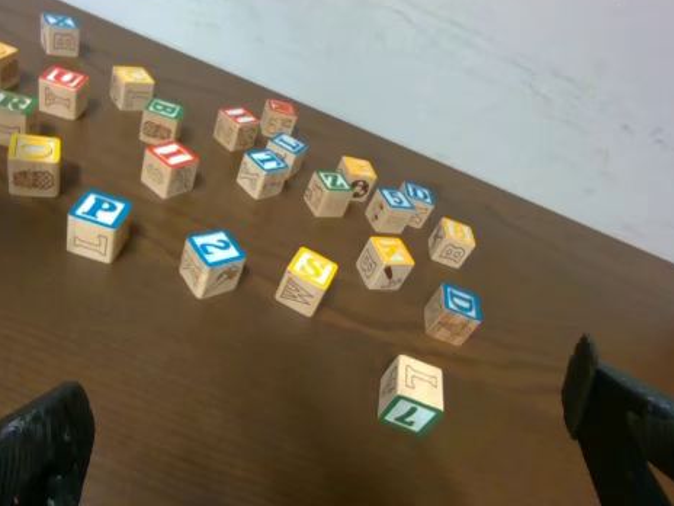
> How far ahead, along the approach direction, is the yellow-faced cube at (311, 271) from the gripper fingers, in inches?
8
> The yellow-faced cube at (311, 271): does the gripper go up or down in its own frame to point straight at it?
down
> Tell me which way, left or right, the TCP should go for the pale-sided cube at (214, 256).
left
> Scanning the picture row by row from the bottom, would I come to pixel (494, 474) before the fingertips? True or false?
True
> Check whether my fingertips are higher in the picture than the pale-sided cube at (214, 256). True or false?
False
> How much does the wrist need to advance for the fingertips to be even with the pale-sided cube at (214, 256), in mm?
194
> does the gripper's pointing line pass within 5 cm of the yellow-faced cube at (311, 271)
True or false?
False
